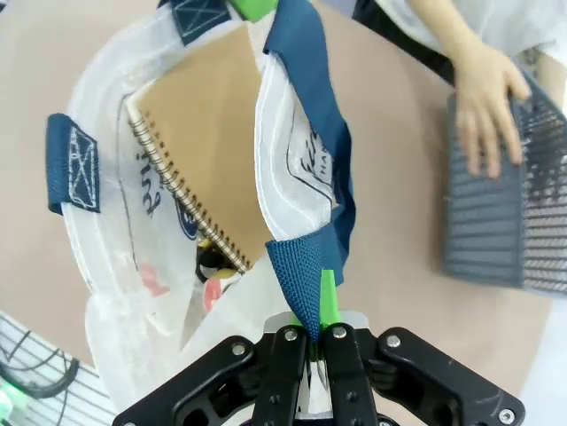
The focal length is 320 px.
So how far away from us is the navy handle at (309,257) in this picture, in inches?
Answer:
4.6
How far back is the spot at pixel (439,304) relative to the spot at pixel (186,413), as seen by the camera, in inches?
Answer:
13.8
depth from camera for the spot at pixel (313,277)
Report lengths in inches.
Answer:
4.6
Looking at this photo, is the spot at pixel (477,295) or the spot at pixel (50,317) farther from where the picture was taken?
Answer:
spot at pixel (477,295)
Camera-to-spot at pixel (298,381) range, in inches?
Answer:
3.3
